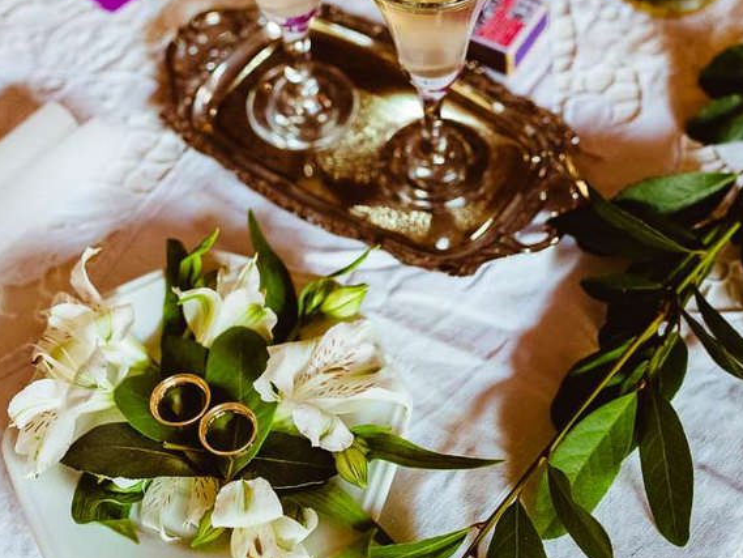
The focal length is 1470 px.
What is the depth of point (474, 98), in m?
0.656
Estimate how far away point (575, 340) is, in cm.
58.8
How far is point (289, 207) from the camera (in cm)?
62.5
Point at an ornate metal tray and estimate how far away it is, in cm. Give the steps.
Location: (354, 158)
Edge pixels: (167, 67), (566, 209)
Size in the image = √((566 − 167)² + (209 − 67)²) = 424 px
Physical size ≈ 18.5 cm
Depth = focal length × physical size ÷ size in the image = 1470 × 18.5 ÷ 424 = 64.1 cm
